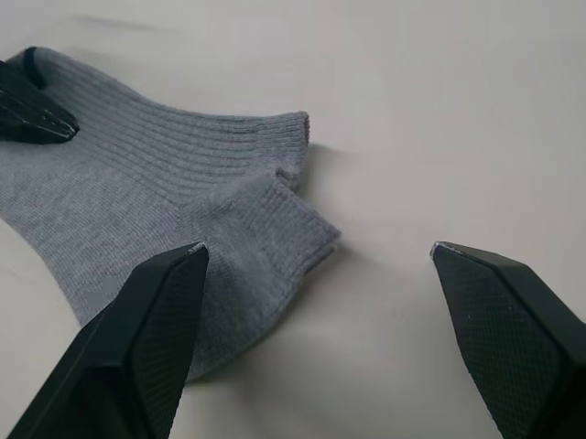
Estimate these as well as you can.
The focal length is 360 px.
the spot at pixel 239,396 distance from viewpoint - 0.096 meters
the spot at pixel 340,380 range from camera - 0.095 meters
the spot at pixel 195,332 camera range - 0.083 meters
